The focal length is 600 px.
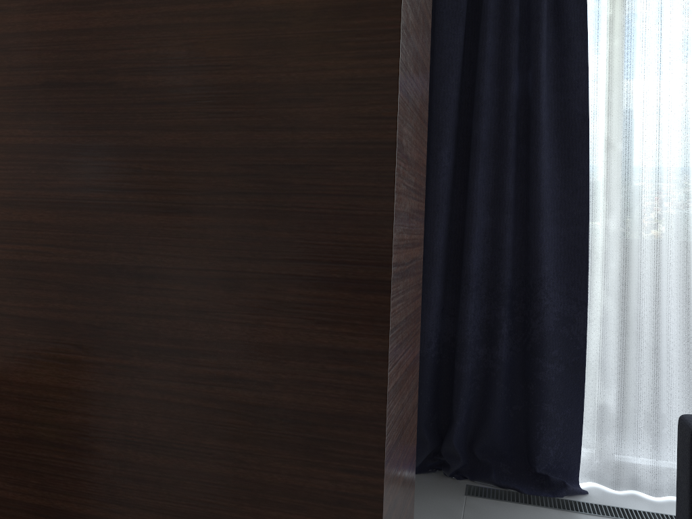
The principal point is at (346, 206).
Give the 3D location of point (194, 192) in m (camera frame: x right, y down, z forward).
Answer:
(-0.33, -0.03, 1.31)

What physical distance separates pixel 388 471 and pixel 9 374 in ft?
3.01

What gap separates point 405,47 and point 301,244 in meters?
0.47

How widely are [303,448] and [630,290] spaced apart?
1924mm

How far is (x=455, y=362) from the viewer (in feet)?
8.91

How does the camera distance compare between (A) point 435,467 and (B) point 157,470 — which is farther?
(A) point 435,467

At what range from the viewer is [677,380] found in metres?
2.57

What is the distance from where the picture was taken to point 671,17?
266 centimetres

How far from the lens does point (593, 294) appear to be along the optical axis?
2.67 meters

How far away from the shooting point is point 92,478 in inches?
53.0

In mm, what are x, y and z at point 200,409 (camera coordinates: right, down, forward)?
(-313, 438, 1285)

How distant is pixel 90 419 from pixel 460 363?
1.74 m

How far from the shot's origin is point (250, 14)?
1295 millimetres

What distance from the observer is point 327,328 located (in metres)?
1.22

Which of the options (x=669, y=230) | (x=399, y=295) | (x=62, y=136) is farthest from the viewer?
(x=669, y=230)

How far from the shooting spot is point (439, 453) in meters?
2.78

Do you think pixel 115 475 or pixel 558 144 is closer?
pixel 115 475

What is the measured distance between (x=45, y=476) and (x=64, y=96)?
34.7 inches

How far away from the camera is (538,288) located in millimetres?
2643

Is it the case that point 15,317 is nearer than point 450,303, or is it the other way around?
point 15,317

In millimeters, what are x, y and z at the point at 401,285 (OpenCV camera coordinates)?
(122, 173, 1306)

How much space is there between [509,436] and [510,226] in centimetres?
96

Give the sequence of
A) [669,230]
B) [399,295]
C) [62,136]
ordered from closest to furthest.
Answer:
[399,295]
[62,136]
[669,230]
